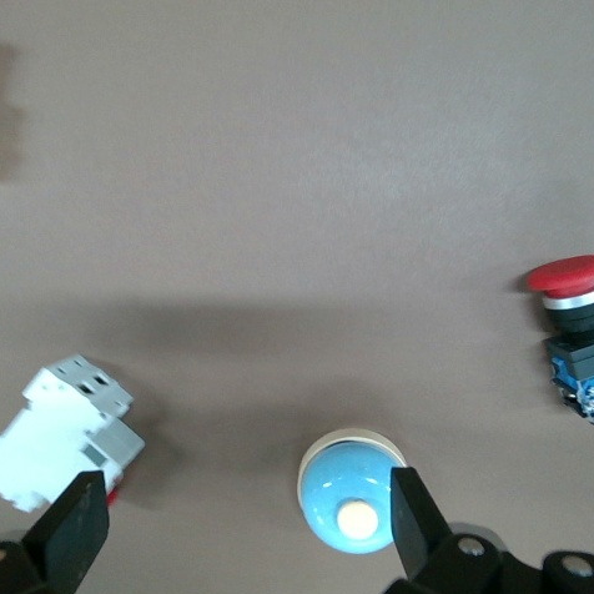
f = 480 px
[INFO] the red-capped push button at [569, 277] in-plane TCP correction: Right: 14.8 centimetres, then up: 6.3 centimetres
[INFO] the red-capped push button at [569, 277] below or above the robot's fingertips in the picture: Above
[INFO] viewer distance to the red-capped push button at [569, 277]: 22.5 centimetres
